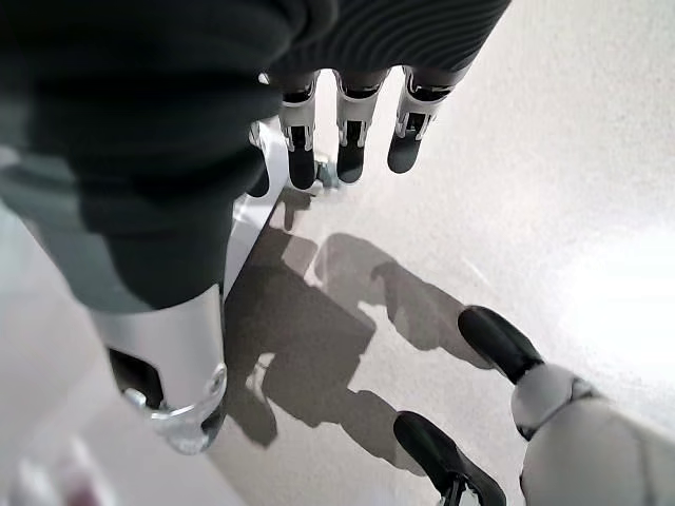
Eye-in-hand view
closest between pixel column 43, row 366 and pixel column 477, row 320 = Pixel column 43, row 366
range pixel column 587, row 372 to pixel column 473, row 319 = 209 mm
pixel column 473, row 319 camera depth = 524 mm
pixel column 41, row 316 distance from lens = 370 mm
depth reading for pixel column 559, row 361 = 545 mm
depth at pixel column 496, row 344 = 497 mm
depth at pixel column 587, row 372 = 528 mm
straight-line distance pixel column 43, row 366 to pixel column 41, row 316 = 96 mm
